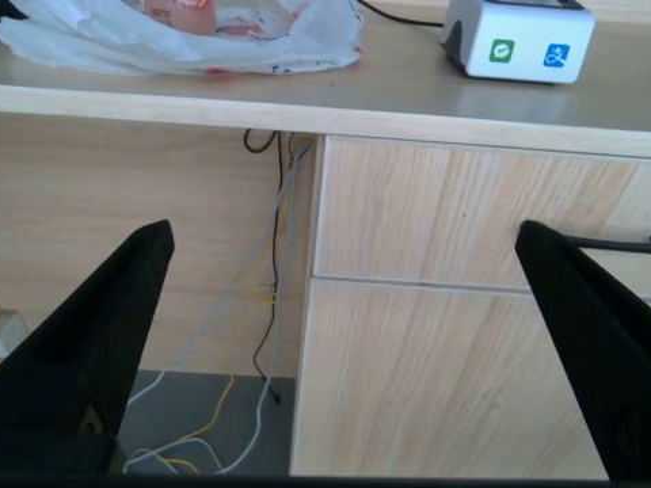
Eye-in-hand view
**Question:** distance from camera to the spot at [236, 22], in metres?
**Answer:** 0.389 m

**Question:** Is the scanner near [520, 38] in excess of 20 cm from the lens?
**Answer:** yes

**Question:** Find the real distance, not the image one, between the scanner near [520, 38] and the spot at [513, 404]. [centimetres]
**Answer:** 37.3 cm

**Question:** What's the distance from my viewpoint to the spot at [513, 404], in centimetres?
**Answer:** 48.8 cm

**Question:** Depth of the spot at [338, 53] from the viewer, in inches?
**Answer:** 14.5 in

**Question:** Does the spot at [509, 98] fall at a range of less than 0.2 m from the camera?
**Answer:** no

